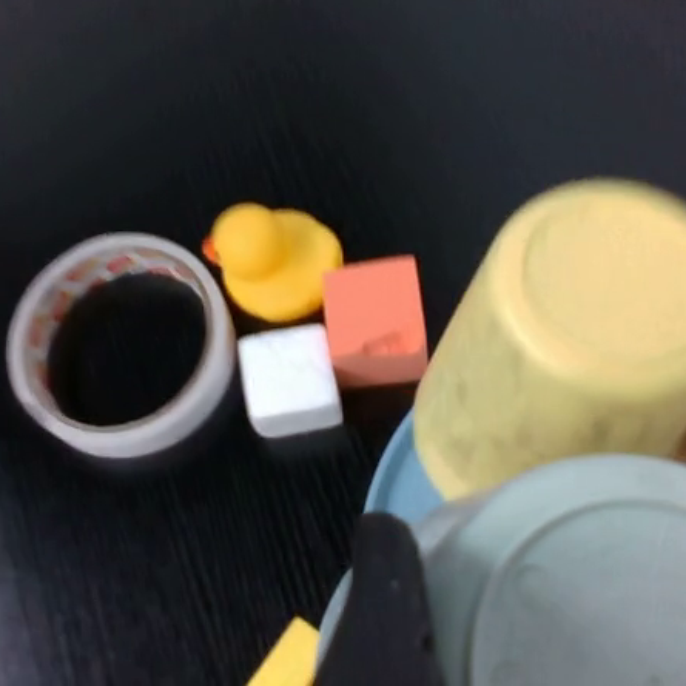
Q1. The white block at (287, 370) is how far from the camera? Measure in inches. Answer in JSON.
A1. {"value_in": 14.7}

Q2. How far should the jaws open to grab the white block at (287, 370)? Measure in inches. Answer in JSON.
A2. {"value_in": 1.4}

